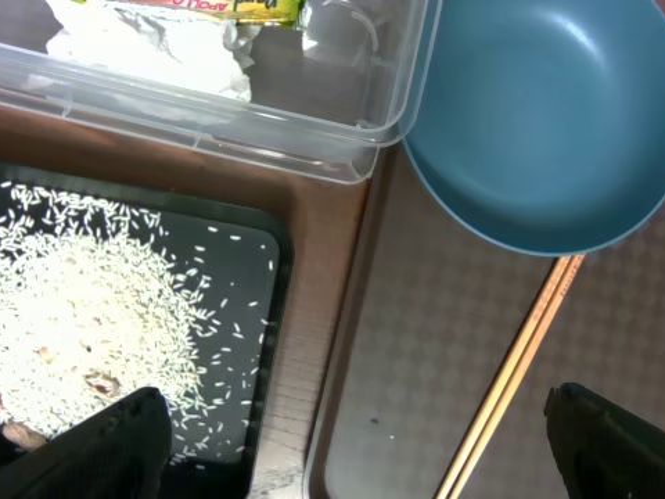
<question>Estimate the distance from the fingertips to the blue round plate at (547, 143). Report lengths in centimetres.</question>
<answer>30.1 cm.</answer>
